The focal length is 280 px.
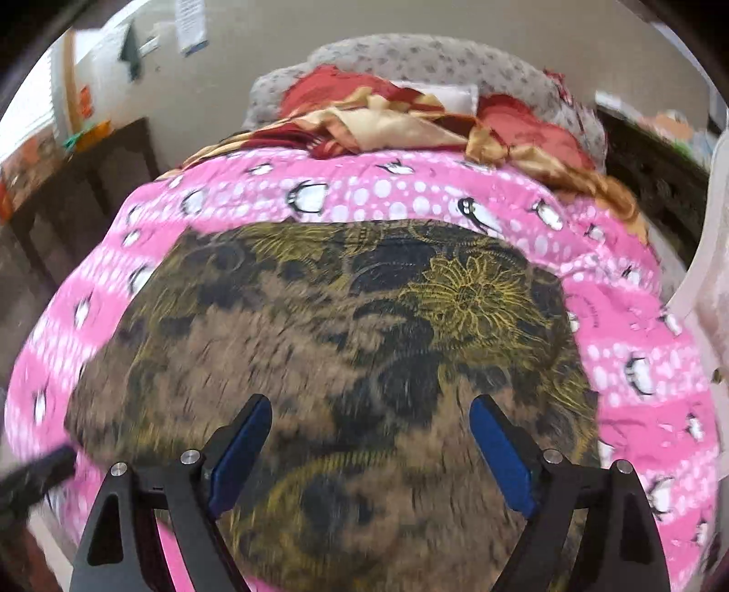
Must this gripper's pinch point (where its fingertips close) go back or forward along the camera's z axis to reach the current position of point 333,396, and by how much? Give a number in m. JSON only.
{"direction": "forward", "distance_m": 0.031}

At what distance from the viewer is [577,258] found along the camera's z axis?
0.823ft

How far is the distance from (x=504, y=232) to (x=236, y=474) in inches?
11.26

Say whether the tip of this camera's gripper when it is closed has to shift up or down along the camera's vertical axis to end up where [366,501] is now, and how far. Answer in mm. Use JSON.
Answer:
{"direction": "down", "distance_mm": 50}

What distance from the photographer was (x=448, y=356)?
0.571ft

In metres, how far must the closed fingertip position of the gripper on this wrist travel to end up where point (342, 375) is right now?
0.043

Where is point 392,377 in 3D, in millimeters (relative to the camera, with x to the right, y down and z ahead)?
(16, 33, 167)

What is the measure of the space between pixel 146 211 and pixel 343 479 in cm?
48.9

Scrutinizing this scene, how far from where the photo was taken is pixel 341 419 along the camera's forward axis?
0.150 m

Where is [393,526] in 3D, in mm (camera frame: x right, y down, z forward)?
(13, 99, 110)

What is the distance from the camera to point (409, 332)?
18.8 centimetres

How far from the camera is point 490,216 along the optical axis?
0.817 feet

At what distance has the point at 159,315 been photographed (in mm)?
198

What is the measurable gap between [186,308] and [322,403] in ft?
0.477

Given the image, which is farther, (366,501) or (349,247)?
(349,247)

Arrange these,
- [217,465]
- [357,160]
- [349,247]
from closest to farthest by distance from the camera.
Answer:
[217,465] → [349,247] → [357,160]

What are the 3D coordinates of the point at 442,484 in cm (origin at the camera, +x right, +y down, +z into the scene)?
(3.9, 8.3, 12.3)

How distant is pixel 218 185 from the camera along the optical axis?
322 mm

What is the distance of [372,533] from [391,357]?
0.106 meters

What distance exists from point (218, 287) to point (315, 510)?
196 millimetres

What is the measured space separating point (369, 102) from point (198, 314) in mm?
517

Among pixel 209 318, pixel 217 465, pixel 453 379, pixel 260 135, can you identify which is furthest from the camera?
pixel 260 135

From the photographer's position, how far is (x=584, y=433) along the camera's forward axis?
13.7 cm

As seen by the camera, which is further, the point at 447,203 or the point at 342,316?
the point at 447,203

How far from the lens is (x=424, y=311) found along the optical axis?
199mm

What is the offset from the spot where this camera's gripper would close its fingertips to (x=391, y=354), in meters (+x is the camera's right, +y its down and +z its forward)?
(0.015, -0.016, 0.048)

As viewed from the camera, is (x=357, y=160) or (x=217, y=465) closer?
(x=217, y=465)
